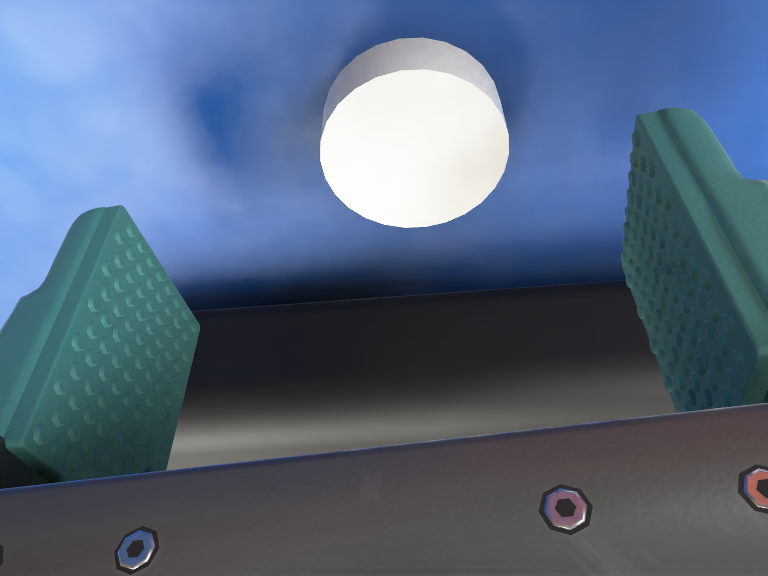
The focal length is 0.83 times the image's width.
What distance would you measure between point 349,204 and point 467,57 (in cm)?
4.0

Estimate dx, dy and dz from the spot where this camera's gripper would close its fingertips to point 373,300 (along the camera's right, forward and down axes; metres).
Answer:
(-0.003, 0.047, 0.014)

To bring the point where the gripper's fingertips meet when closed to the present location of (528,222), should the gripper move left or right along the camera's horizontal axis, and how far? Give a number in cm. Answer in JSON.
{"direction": "right", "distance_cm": 3.7}

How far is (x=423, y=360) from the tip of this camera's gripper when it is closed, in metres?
0.042

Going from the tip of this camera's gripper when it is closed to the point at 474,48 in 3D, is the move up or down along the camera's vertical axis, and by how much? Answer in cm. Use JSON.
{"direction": "up", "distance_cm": 3.9}

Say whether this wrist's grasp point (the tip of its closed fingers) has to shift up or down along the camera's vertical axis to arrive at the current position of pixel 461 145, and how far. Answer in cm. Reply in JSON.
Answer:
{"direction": "up", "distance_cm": 1.9}

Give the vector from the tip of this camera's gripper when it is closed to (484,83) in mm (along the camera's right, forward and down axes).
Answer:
(20, -1, -30)

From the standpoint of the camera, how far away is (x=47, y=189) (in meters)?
0.159

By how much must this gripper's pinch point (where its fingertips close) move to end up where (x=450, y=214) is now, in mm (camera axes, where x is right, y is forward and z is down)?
(15, 17, -6)

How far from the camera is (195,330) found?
0.480 feet

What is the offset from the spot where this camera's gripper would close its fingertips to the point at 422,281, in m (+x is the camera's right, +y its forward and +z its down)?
(0.011, 0.053, 0.009)

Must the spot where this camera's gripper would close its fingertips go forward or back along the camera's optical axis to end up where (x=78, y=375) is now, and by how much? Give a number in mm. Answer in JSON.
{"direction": "back", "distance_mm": 29}

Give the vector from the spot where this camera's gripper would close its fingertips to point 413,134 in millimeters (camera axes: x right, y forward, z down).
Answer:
(6, 0, -21)

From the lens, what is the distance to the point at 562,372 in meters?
0.155

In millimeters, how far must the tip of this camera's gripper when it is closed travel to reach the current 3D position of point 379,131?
21

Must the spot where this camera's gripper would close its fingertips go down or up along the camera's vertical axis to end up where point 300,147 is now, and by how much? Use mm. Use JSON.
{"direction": "up", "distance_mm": 22}

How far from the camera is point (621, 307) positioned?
0.166 metres

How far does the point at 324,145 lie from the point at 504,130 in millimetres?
37

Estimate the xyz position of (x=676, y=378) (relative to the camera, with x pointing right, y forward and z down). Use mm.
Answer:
(49, 107, 15)

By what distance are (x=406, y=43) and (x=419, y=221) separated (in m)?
0.039
